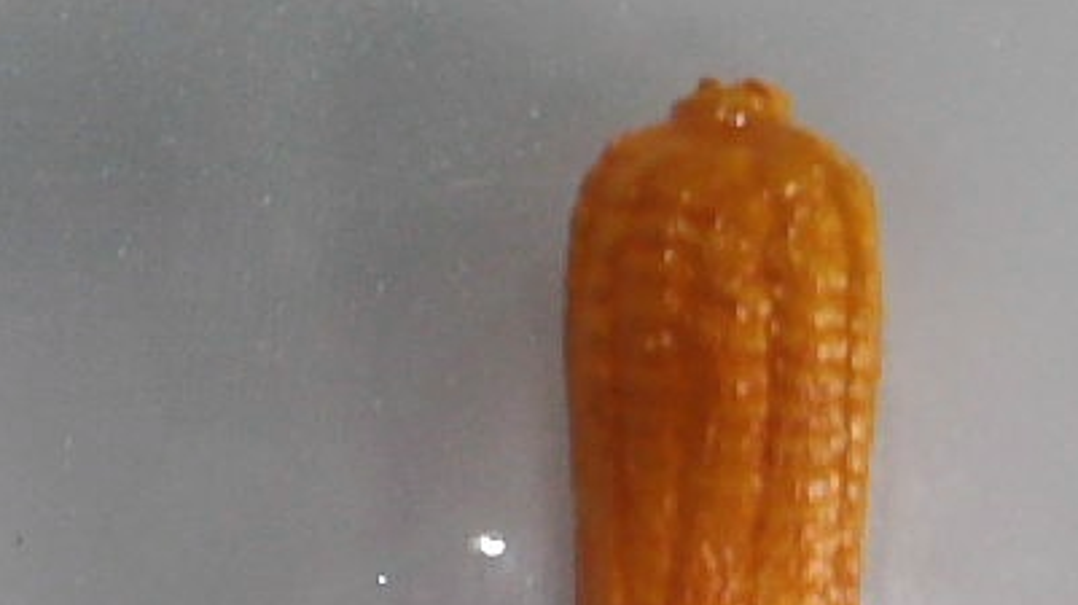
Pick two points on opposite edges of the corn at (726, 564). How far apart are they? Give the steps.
Real span ≈ 3.7 cm
Endpoints: (579, 564), (861, 564)
Span in pixels = 861 − 579 = 282 px
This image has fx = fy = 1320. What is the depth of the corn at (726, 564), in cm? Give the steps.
Depth = focal length × real span / span in pixels = 1320 × 3.7 / 282 = 17.3 cm
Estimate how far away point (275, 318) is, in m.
0.209
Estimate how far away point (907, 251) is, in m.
0.209
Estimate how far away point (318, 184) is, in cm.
20.7
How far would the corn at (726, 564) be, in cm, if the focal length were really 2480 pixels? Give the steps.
Depth = focal length × real span / span in pixels = 2480 × 3.7 / 282 = 32.5 cm
